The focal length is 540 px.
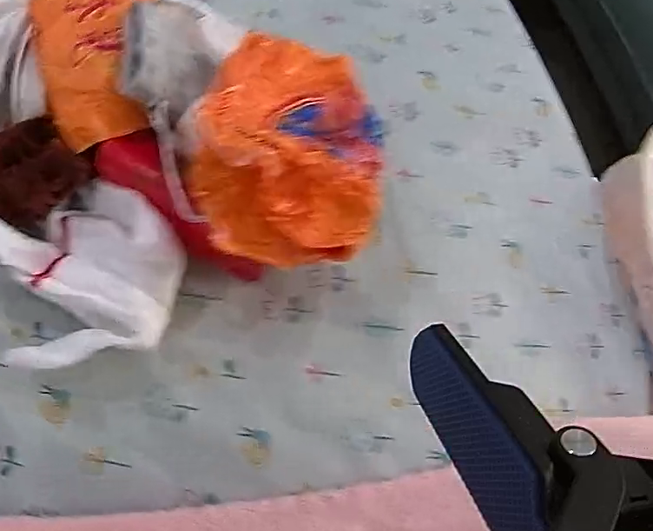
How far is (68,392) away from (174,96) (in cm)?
15.7

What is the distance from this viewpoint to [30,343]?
237 mm

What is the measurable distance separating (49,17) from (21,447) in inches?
9.26

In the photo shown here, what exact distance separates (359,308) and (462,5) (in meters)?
0.291

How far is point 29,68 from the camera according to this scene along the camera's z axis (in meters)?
0.251

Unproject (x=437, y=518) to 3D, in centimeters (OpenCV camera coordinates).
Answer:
(6.2, 12.7, 24.6)

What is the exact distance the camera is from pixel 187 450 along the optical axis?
0.239 meters

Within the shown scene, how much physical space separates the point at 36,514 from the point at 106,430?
55 millimetres

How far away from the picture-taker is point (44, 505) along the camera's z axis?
0.210 metres

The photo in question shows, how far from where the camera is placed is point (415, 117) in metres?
0.350

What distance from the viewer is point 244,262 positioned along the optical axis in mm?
277

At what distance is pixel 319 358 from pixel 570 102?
1.034 metres

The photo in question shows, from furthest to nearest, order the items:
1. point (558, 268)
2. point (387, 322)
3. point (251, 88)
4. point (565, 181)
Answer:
point (565, 181) → point (558, 268) → point (387, 322) → point (251, 88)

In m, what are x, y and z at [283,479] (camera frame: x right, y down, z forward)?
(-0.016, 0.103, 0.245)

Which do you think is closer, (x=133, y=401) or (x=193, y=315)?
(x=133, y=401)

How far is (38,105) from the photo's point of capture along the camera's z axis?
0.254m

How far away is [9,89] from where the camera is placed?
26.9 centimetres

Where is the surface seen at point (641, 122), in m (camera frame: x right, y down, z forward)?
(0.509, -0.189, 0.716)

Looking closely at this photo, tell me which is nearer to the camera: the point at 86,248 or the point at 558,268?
the point at 86,248

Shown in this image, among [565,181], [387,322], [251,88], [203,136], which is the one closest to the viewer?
[203,136]

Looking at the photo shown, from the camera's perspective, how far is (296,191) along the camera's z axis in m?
0.234

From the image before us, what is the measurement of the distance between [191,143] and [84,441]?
15.1 cm

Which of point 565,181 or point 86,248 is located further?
point 565,181
